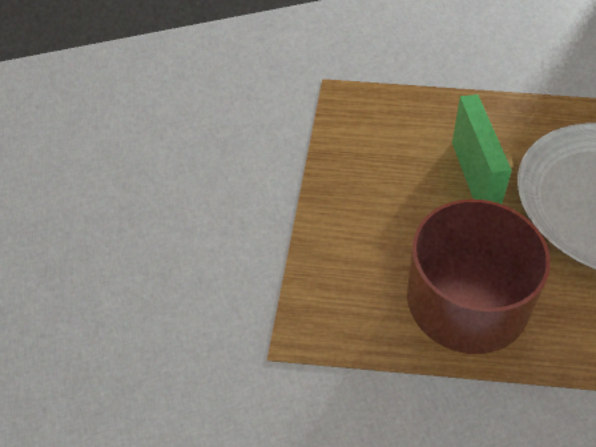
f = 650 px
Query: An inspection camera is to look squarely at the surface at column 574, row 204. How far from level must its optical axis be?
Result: 90°
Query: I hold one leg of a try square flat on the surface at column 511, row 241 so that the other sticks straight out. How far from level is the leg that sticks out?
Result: 1°
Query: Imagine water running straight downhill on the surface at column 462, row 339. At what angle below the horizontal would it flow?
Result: 89°
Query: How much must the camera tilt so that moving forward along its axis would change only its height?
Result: 38°
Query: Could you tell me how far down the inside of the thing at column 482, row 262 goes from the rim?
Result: 0.074 m
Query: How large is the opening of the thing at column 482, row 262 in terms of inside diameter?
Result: 0.113 m
